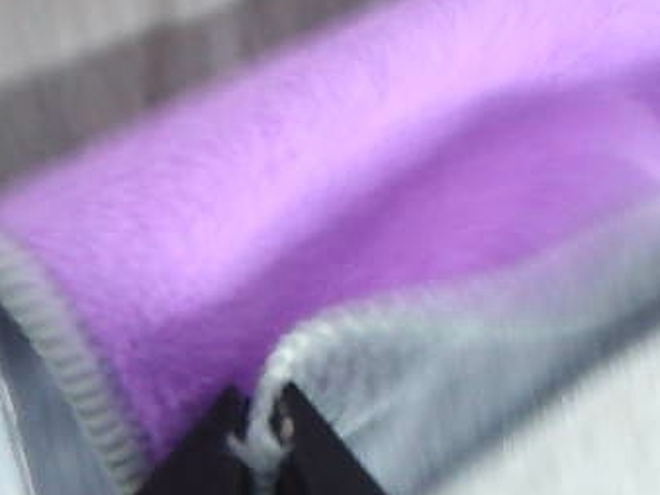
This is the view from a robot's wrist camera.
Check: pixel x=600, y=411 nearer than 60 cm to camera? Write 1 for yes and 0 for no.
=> 1
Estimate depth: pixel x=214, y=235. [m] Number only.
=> 0.142
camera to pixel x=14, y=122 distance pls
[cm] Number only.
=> 12.9
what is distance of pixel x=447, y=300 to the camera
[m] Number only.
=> 0.181
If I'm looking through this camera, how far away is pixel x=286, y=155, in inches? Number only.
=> 6.1
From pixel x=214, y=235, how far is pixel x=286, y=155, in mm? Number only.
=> 22
